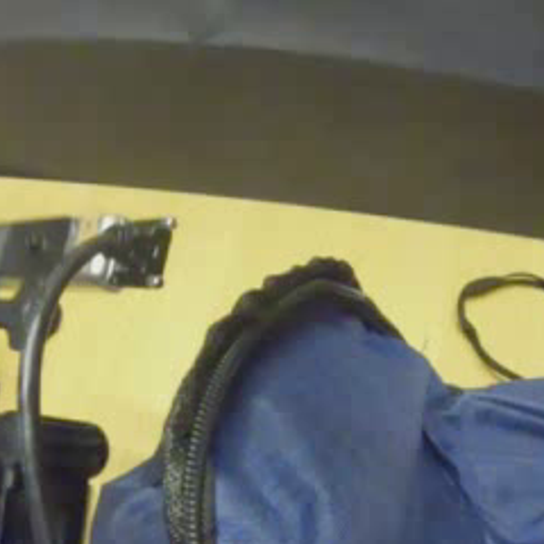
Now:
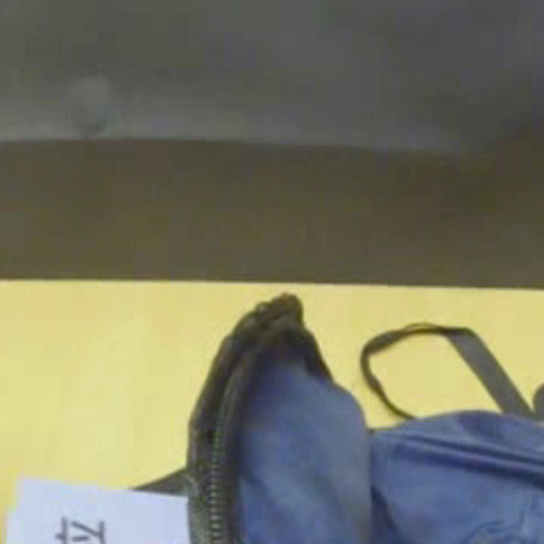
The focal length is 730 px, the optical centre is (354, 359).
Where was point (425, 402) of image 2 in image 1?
[522, 359]
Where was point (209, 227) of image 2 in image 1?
[314, 149]
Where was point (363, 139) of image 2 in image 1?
[493, 76]
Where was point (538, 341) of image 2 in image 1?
out of view
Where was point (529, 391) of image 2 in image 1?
out of view
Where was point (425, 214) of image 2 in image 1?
out of view
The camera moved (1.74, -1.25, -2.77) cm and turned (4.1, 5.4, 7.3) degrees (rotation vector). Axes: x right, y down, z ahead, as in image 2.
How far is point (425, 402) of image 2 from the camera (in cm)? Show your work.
In image 1: (522, 359)
Lens distortion: small
With the camera's turn undone = (522, 359) rotated by (-4.1, -5.4, -7.3) degrees = (453, 394)
Shift in x = 453 - 425 = 28 px
Pixels from centre = 453 - 354 = 99 px
Depth = (focal length * move right - pixels from centre * move ahead) / shift = (730 * 1.74 - 99 * (-2.77)) / 28 = (1270.2 - (-274.23)) / 28 = 1544.43 / 28 = 55.2 cm
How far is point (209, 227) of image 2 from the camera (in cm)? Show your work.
In image 1: (314, 149)
Lens distortion: too large to triangulate
Estimated depth ≈ 58.8 cm
